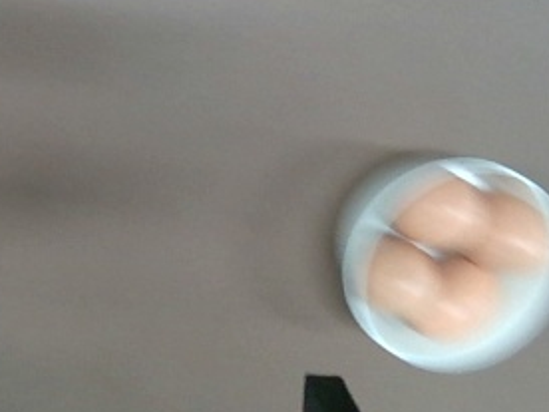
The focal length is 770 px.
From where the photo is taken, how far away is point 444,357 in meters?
0.466

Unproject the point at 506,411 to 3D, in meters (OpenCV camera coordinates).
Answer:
(0.145, 0.130, 0.549)

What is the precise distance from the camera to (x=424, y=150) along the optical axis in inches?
18.34

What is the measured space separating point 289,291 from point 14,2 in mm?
230

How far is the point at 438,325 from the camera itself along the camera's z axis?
45.6cm

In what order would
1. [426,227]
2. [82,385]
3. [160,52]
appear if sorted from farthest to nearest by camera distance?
[82,385], [426,227], [160,52]

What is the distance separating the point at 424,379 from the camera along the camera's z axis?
52.3cm

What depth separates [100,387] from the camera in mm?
461

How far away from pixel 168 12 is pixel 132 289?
0.160 m

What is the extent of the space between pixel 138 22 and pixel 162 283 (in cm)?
15.1

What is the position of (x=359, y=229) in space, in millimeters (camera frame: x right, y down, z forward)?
(43, 12, 433)

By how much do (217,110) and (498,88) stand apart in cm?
16.5

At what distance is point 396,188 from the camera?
429 millimetres

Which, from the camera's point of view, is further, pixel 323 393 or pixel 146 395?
pixel 146 395

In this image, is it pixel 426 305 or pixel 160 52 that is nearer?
pixel 160 52

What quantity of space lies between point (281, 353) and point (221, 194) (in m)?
0.111

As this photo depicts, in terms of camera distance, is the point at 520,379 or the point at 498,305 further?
the point at 520,379

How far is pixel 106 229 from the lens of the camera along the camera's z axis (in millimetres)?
428

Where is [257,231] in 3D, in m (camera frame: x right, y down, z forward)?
(-0.011, 0.014, 0.454)

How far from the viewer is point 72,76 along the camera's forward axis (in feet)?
1.288

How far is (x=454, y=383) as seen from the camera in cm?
53.0

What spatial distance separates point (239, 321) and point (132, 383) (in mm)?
74

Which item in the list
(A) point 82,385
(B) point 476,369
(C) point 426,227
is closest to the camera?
(C) point 426,227
